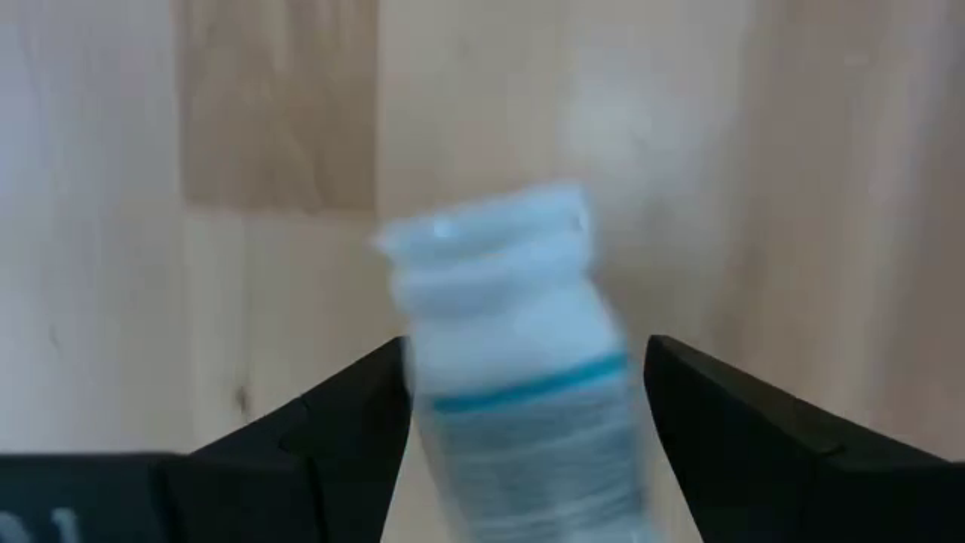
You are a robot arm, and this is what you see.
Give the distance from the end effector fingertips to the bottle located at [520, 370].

My estimate: 1.2 cm.

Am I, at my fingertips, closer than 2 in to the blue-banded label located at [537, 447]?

Yep.

